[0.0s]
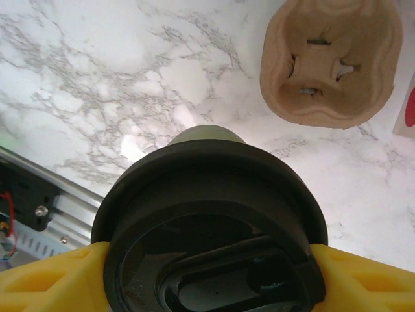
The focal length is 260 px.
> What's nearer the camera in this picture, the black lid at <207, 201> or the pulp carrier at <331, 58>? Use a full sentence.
Between the pulp carrier at <331, 58> and the black lid at <207, 201>, the nearer to the camera turns out to be the black lid.
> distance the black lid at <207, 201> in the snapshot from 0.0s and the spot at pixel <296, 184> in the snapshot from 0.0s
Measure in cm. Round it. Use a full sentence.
The distance from the black lid at <207, 201> in the snapshot from 0.0s to the spot at pixel <296, 184> in the snapshot from 0.0s is 3cm.
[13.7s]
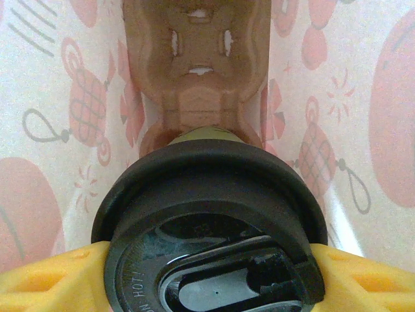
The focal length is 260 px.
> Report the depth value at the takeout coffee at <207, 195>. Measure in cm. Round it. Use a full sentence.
Along the camera's viewing axis, the takeout coffee at <207, 195> is 7cm out.
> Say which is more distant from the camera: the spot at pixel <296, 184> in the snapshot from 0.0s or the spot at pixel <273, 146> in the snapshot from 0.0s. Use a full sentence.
From the camera's viewpoint, the farther of the spot at pixel <296, 184> in the snapshot from 0.0s and the spot at pixel <273, 146> in the snapshot from 0.0s is the spot at pixel <273, 146> in the snapshot from 0.0s.
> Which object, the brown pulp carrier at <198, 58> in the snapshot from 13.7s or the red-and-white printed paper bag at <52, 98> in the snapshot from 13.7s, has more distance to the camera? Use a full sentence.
Of the two, the brown pulp carrier at <198, 58> in the snapshot from 13.7s and the red-and-white printed paper bag at <52, 98> in the snapshot from 13.7s, the farther is the brown pulp carrier.
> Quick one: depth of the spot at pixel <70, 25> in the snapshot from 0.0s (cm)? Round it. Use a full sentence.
The spot at pixel <70, 25> in the snapshot from 0.0s sits 29cm from the camera.
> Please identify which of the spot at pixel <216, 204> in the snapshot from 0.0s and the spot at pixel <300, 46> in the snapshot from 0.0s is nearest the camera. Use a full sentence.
Weighing the spot at pixel <216, 204> in the snapshot from 0.0s against the spot at pixel <300, 46> in the snapshot from 0.0s for camera distance, the nearer is the spot at pixel <216, 204> in the snapshot from 0.0s.
